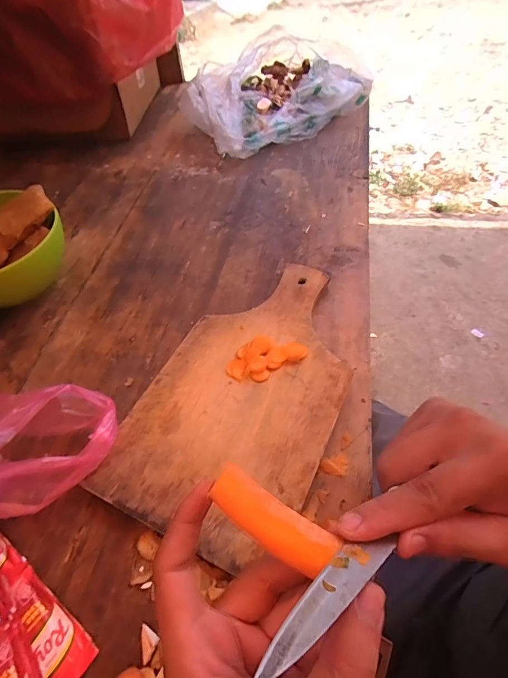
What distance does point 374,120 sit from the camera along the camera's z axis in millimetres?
2232

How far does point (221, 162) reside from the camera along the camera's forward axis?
1.910 ft

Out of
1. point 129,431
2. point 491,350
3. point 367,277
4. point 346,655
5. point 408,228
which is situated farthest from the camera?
point 408,228

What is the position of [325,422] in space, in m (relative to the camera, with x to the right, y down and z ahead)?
(0.060, 0.070, 0.310)

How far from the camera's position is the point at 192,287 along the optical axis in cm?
43.0

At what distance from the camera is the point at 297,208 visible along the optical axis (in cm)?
50.7

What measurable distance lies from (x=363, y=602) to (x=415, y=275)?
4.950 feet

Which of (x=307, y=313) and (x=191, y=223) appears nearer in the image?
(x=307, y=313)

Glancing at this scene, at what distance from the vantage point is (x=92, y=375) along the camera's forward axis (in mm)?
361

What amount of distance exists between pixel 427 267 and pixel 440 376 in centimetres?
51.3

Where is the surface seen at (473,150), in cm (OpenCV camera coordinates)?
(118.8, -102.1, 200.3)

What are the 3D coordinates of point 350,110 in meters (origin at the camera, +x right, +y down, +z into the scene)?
(0.168, -0.400, 0.646)

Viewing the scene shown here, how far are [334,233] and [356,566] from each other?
392 mm

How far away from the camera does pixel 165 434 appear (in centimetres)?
30.9

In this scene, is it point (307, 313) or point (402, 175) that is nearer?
point (307, 313)

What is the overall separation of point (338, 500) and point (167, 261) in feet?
1.08

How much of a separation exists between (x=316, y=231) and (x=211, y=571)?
15.30 inches

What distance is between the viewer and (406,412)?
117.2 centimetres

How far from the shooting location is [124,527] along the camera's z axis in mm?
282

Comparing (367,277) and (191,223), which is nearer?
(367,277)

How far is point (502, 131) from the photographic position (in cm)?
206.5

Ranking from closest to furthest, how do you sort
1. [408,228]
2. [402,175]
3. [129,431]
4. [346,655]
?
[346,655] < [129,431] < [408,228] < [402,175]

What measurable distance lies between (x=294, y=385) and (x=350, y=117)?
0.54 meters
